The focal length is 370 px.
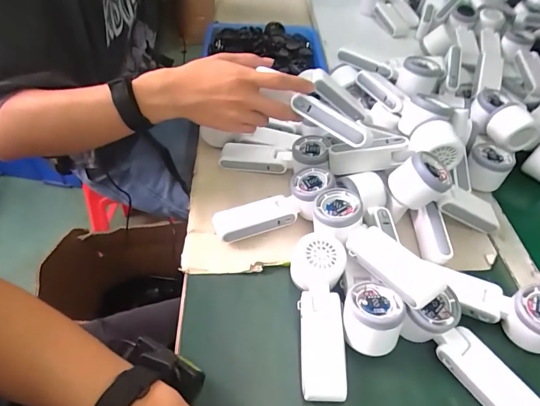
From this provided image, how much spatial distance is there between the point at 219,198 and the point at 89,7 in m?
0.402

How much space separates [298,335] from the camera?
0.394 metres

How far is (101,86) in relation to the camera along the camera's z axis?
43.2 cm

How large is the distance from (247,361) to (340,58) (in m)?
0.507

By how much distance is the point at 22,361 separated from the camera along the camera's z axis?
0.971 ft

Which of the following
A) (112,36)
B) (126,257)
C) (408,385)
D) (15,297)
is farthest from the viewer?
(126,257)

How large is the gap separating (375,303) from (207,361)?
7.40 inches

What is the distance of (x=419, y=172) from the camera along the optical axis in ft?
1.432

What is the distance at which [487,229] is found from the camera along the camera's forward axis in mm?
497

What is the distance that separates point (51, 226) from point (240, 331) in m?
1.411

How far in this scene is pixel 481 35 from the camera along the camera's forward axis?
2.657 ft

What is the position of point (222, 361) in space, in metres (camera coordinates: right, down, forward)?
(-0.051, 0.169, 0.390)

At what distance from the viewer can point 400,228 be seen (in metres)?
0.511

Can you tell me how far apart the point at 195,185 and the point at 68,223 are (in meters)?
1.198

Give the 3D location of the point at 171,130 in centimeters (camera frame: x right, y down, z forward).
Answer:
(-20.2, -14.8, 74.6)

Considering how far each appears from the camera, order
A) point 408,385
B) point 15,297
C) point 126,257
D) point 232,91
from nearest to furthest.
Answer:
point 15,297
point 408,385
point 232,91
point 126,257

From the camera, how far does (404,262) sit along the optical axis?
14.90 inches

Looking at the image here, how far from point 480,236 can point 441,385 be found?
214 millimetres

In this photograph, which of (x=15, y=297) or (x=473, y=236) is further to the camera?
(x=473, y=236)

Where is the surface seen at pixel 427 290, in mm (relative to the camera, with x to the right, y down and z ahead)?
(152, 84, 353)

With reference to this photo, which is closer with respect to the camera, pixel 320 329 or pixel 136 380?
pixel 136 380

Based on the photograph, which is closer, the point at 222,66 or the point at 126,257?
the point at 222,66

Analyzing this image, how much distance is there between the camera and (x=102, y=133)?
461 mm
